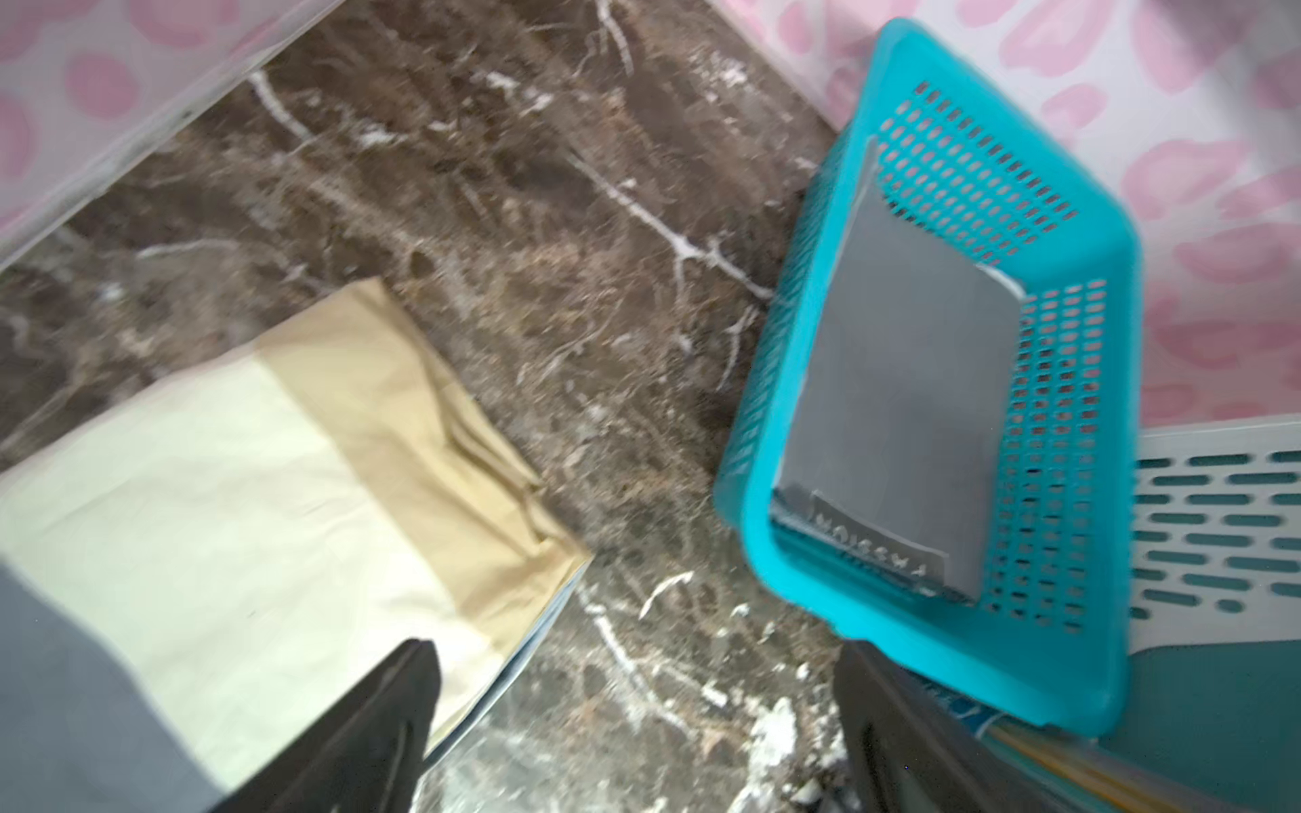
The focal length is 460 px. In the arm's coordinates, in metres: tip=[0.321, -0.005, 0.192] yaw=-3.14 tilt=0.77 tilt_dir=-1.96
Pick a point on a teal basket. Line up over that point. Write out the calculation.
Teal basket: pixel (978, 176)
Spot straight below the gripper: (533, 577)
Offset right in the image ≈ 0.309 m
Offset up in the image ≈ 0.264 m
Image right, in the arm's axes = (cos(yaw), sin(yaw)) = (cos(-3.14), sin(-3.14)) = (-1.000, -0.002)
Image up, in the arm's axes = (-sin(yaw), cos(yaw)) = (0.002, -1.000)
Move = offset right · image right + offset up · image up = 0.309 · (-1.000, -0.002) + 0.264 · (0.002, -1.000) = (-0.308, -0.265) m
New position = tip + move = (0.321, -0.005) + (-0.308, -0.265) = (0.013, -0.270) m
Distance to move = √((-0.308)² + (-0.265)²) = 0.406 m
Already lined up (within 0.02 m)? 0.406 ≥ 0.02, so no
